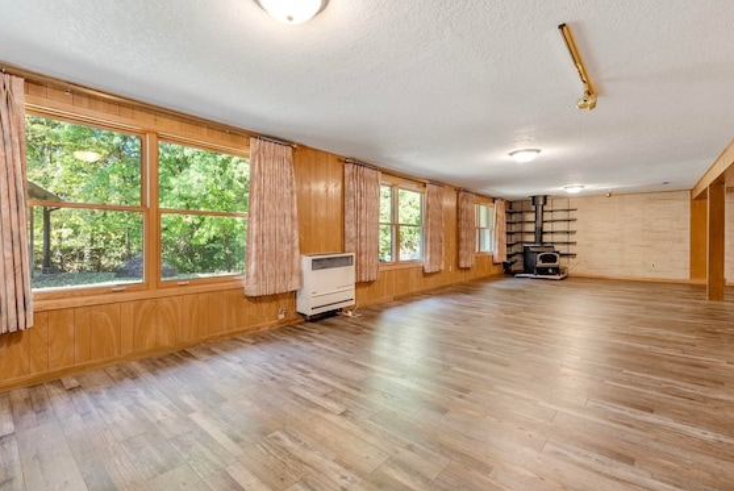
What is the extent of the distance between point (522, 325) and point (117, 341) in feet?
14.6

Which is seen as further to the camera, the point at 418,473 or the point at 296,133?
the point at 296,133

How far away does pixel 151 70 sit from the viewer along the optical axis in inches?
91.9

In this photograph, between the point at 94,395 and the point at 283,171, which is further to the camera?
the point at 283,171

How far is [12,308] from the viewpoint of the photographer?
223 cm

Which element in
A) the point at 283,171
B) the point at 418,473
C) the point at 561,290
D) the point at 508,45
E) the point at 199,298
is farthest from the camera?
the point at 561,290

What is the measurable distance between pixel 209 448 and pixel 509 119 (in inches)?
144

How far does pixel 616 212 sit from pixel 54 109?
11650mm

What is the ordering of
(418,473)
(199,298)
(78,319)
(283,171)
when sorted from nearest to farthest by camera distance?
(418,473)
(78,319)
(199,298)
(283,171)

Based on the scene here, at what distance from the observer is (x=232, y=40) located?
77.8 inches

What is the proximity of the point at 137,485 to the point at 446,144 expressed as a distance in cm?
429

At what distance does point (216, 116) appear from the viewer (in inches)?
130

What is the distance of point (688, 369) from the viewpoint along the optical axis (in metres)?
3.04

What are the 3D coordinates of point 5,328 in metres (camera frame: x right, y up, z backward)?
(-2.54, -0.58, -2.21)

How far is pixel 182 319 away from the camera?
329 cm

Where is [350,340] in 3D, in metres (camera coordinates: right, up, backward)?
(-0.20, -1.04, -3.71)

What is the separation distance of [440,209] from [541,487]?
5.98m

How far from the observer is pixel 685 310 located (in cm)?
547

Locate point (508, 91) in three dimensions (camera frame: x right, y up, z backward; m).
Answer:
(1.14, 1.25, -2.78)

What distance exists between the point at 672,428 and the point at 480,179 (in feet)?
18.3

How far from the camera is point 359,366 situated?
2969 millimetres

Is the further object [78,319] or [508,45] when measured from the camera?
[78,319]

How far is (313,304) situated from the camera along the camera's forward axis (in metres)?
4.37
